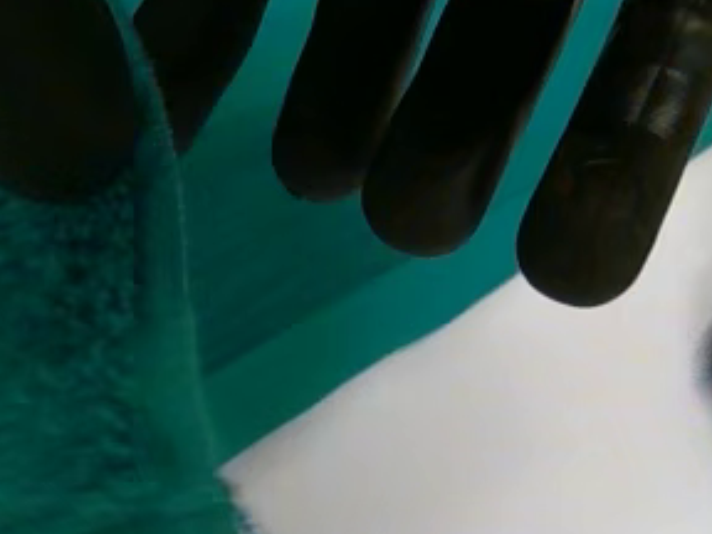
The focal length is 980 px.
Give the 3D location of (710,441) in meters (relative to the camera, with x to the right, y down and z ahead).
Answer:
(0.106, 0.053, 0.300)

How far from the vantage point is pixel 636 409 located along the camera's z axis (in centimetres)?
28.6

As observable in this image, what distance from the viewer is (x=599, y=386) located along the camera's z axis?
28.0cm

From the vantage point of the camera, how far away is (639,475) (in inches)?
11.04

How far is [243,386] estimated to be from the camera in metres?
0.23

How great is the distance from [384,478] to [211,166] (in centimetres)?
8.7

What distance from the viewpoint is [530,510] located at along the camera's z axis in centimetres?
25.7

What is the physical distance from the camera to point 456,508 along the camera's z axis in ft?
0.81

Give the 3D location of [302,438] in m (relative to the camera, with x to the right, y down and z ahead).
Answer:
(-0.013, 0.041, 0.231)

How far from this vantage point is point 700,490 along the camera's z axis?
0.960ft

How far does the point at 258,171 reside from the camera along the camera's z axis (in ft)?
0.79

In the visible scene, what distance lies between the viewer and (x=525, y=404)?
0.26m

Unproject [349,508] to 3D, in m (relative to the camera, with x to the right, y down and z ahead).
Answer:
(-0.002, 0.058, 0.233)
